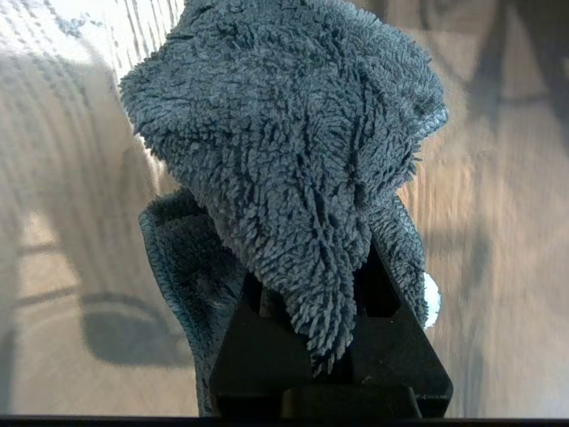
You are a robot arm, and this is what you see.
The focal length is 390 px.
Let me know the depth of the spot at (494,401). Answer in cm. 35 cm.
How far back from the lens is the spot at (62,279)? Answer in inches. 9 in.
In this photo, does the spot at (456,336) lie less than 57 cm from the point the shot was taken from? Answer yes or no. Yes.
